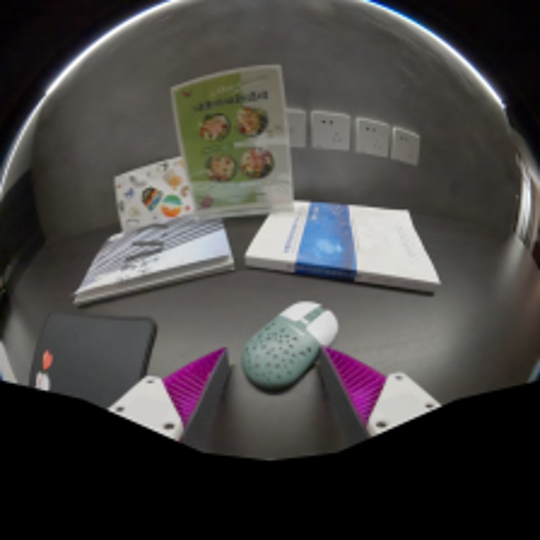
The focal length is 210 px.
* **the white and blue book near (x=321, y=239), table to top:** 0.034 m
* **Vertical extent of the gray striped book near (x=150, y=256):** 0.023 m
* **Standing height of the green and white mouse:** 0.035 m
